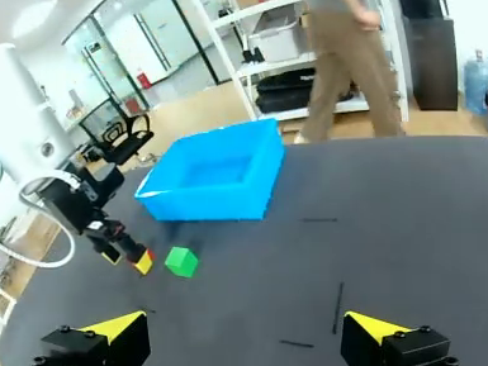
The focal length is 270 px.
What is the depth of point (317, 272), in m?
0.30
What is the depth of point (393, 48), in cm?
117.8
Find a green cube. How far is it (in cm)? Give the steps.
Pixel: (181, 261)
Edges: (167, 254), (197, 269)
Size in the image = √((197 − 167)² + (269 − 254)²) = 34 px
Physical size ≈ 4.8 cm
Distance = focal length × physical size / size in the image = 270 × 4.8 / 34 = 38.1 cm
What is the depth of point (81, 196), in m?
0.29
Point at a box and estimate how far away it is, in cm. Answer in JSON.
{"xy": [214, 174], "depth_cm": 51.0}
